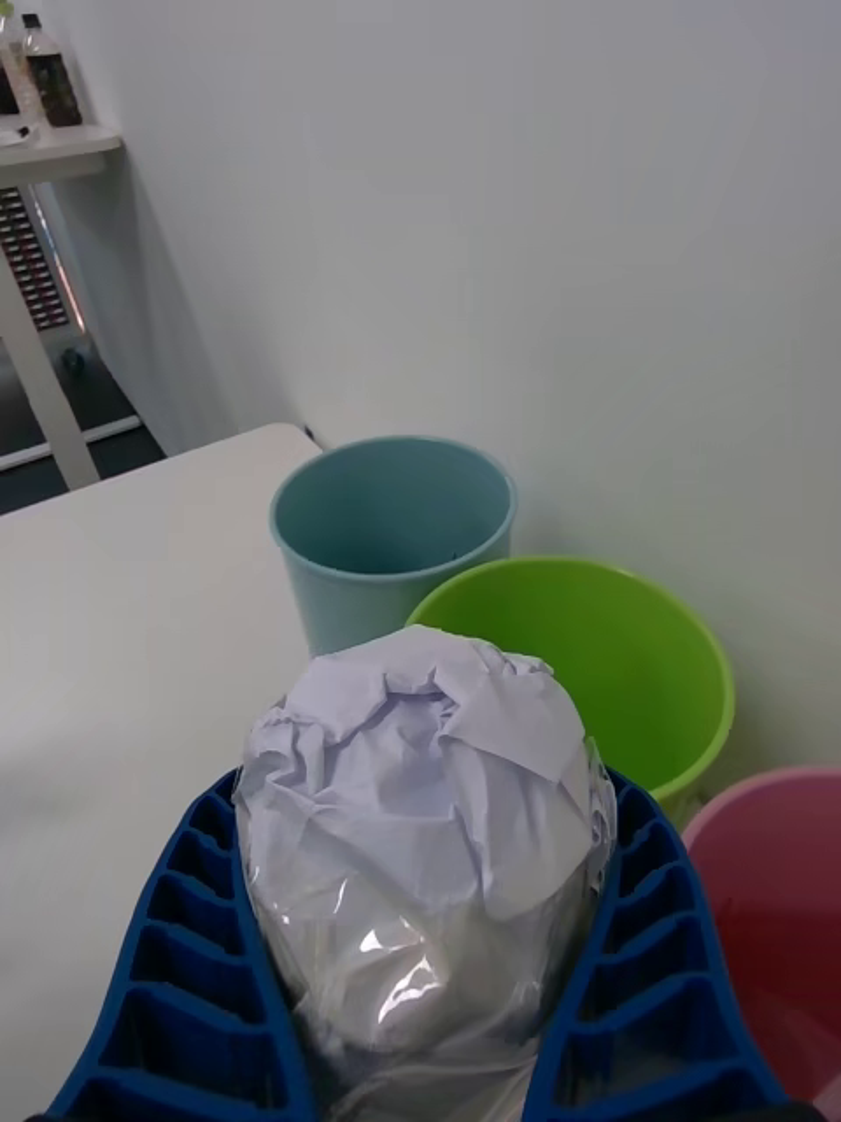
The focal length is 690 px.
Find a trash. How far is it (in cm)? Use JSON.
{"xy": [423, 824], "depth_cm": 9.1}
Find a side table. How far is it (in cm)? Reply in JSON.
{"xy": [42, 160], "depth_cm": 139.0}
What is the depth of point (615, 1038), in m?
0.08
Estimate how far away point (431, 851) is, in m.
0.09
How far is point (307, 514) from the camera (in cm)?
51.9
